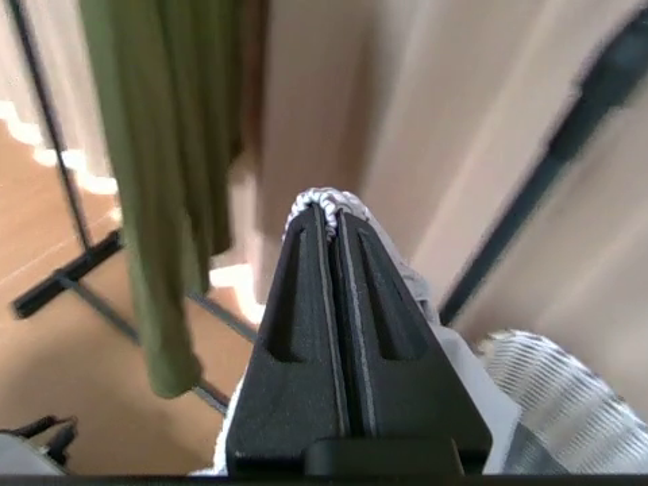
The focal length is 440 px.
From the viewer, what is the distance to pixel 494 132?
50.5 cm

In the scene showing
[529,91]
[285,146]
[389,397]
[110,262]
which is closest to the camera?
[389,397]

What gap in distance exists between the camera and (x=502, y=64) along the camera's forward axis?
463 millimetres

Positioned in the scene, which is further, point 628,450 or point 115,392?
point 115,392

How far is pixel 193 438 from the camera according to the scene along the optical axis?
771mm

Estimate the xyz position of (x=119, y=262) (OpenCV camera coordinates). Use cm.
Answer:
(-46.7, 4.4, 97.2)

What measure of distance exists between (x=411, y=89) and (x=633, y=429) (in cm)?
45.7

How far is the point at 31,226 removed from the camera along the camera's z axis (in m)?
1.00

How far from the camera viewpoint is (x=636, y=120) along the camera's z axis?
0.43 m

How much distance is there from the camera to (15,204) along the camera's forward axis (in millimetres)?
1031

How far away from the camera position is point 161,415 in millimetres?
786

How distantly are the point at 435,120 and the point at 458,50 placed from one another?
86 mm

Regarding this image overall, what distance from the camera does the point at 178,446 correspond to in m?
0.76

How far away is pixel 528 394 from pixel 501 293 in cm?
13.7

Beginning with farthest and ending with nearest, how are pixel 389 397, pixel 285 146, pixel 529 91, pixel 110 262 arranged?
pixel 110 262 > pixel 285 146 > pixel 529 91 > pixel 389 397

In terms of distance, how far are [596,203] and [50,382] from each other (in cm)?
91.5

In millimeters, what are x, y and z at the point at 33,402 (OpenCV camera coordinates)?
(-531, 293, 762)

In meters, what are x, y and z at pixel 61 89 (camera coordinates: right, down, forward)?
(-0.534, -0.313, 0.854)

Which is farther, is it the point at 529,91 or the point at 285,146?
the point at 285,146

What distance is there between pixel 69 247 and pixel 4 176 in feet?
1.05

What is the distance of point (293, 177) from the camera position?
2.235ft

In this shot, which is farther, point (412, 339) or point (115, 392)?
point (115, 392)

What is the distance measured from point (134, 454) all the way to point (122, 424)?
0.06 meters
